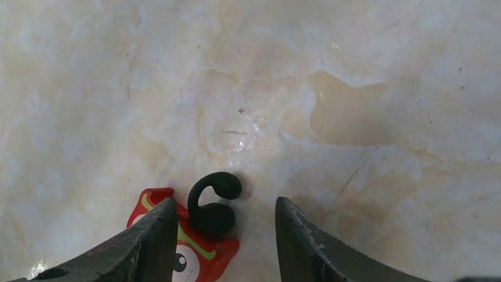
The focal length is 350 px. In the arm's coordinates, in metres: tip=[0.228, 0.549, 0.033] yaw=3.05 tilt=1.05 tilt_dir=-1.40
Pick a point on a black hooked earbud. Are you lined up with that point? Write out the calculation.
Black hooked earbud: at (213, 218)
Where the gripper would land if lowered straight down: (234, 205)
Gap right in the image: about -0.007 m
Gap up in the image: about -0.005 m
Image right, in the arm's axes = (cos(yaw), sin(yaw)) = (cos(3.05), sin(3.05)) = (-0.996, 0.091)
Image up, in the arm's axes = (-sin(yaw), cos(yaw)) = (-0.091, -0.996)
Move = gap right * image right + gap up * image up = -0.007 * (-0.996, 0.091) + (-0.005) * (-0.091, -0.996) = (0.007, 0.004) m
Goal = tip + move = (0.228, 0.549) + (0.007, 0.004) = (0.235, 0.553) m
Distance to move = sqrt(0.007^2 + 0.004^2) = 0.008 m
Lined up (within 0.02 m)? 0.008 < 0.02, so yes
